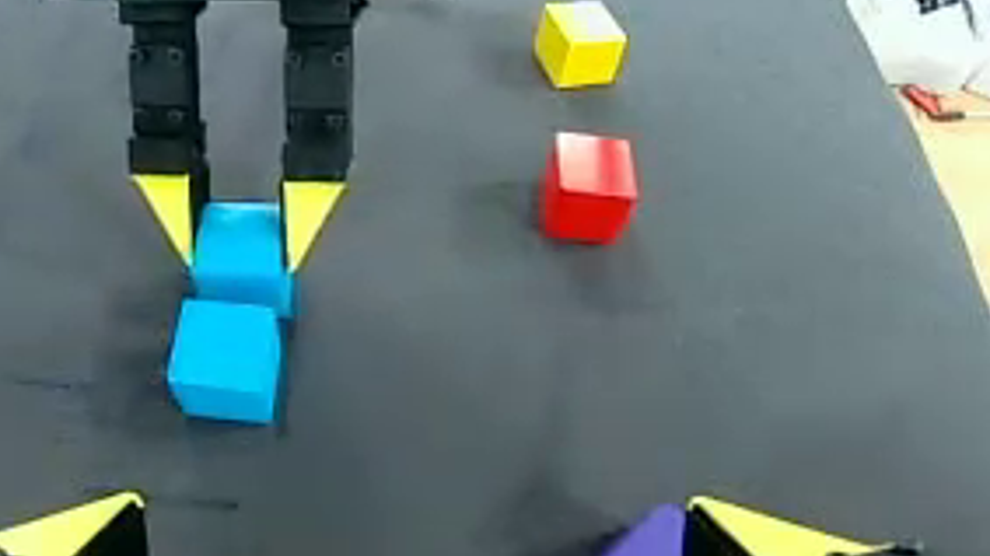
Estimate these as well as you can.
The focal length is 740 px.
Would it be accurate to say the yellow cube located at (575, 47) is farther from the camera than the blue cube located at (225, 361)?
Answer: yes
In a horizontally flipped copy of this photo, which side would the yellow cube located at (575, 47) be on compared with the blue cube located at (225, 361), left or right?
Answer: left
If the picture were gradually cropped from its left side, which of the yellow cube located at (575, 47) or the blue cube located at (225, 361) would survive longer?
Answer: the yellow cube
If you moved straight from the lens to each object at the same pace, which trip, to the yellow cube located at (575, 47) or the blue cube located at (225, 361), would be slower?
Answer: the yellow cube
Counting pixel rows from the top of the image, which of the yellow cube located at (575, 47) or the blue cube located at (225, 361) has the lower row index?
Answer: the yellow cube
